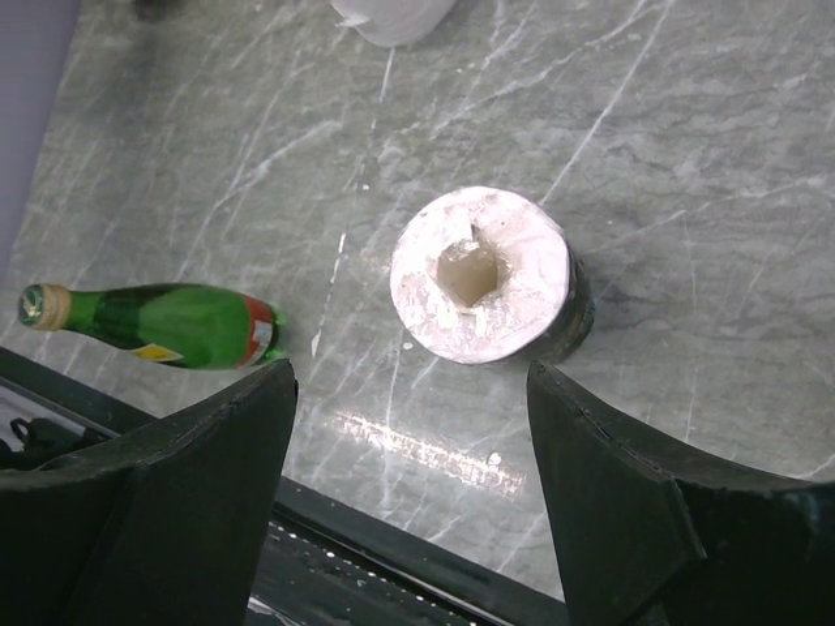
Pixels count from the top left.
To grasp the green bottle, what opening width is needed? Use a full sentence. The green bottle measures 53mm across.
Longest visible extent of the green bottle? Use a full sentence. The longest visible dimension of the green bottle is 189mm.
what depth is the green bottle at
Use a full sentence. The distance between the lens and the green bottle is 351mm.
